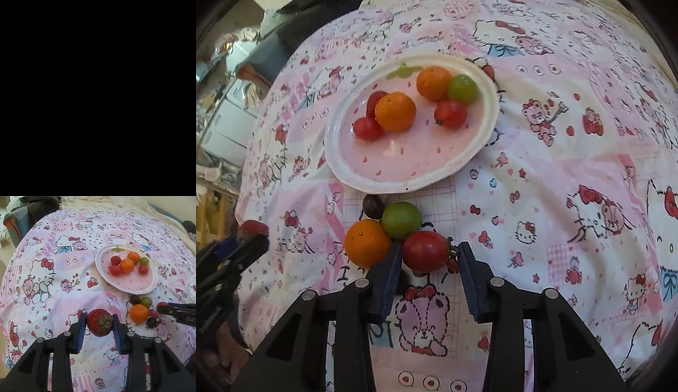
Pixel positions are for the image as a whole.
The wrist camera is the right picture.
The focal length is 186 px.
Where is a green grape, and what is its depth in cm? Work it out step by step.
Pixel: (402, 219)
Opposite edges: (385, 230), (417, 208)
Apparent span = √((417 − 385)² + (230 − 208)²) = 39 px
Actual span ≈ 3.2 cm
Depth = focal length × actual span ÷ apparent span = 186 × 3.2 ÷ 39 = 15.3 cm
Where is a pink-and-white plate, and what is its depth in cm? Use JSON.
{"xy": [407, 156], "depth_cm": 18.7}
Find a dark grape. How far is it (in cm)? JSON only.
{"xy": [373, 206], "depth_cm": 15.8}
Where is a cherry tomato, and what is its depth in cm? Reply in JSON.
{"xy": [425, 250], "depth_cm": 11.8}
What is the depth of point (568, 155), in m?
0.134
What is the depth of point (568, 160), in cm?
13.3
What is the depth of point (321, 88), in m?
0.236
